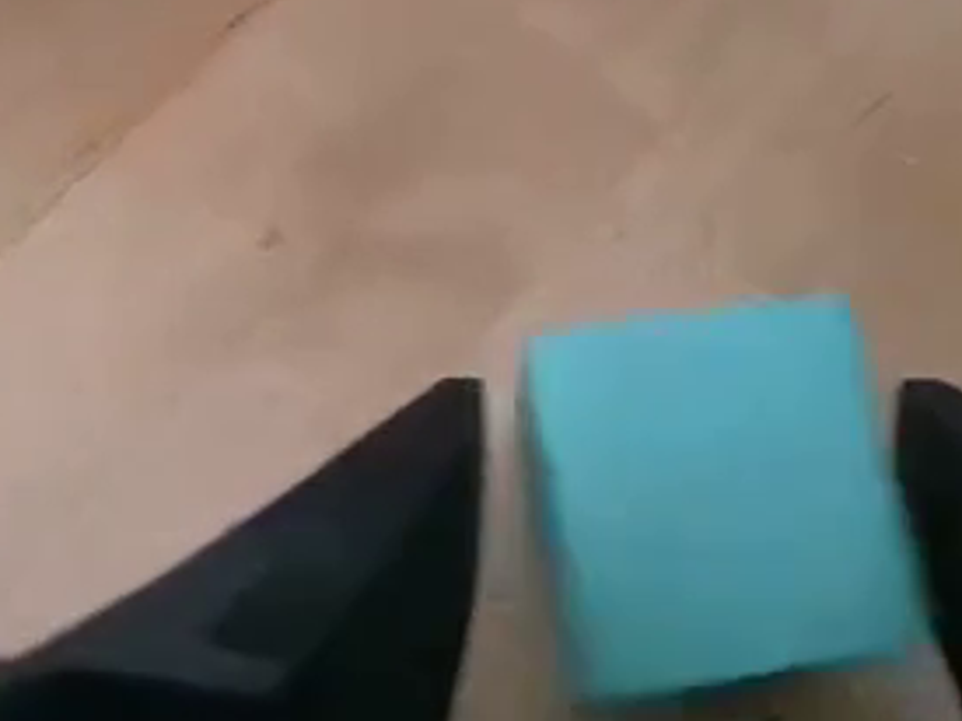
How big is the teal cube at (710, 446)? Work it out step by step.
True size ≈ 2.9 cm
Edge pixels: (687, 312), (750, 677)
Apparent size = sqrt((750 - 687)^2 + (677 - 312)^2) = 370 px
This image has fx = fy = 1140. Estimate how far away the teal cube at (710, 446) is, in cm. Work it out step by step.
Depth = focal length * true size / apparent size = 1140 * 2.9 / 370 = 8.9 cm
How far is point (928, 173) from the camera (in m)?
0.138
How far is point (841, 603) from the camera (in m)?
0.088
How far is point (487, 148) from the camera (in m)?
0.135
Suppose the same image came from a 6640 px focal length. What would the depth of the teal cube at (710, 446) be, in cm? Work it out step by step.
Depth = focal length * true size / apparent size = 6640 * 2.9 / 370 = 52.0 cm
